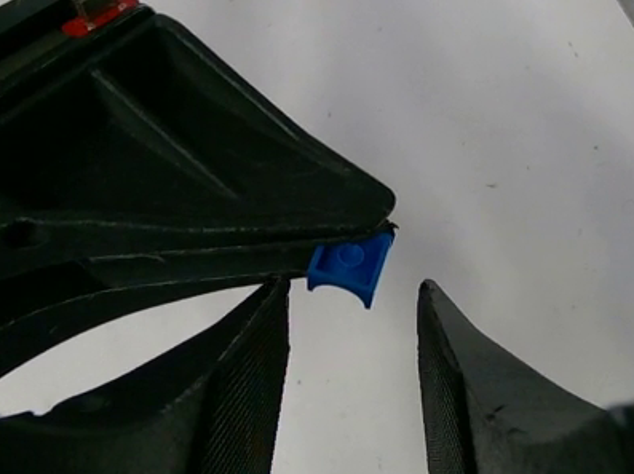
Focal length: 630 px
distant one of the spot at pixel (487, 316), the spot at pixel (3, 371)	spot at pixel (487, 316)
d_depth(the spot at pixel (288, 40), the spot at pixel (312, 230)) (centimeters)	33
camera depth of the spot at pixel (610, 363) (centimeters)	30
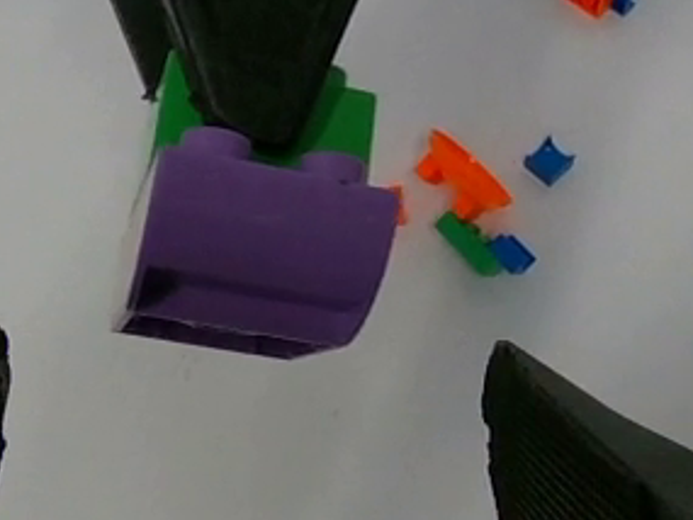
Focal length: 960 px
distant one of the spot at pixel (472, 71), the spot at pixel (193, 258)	spot at pixel (472, 71)
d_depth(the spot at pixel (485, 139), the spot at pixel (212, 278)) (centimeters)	33
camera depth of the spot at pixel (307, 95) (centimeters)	13
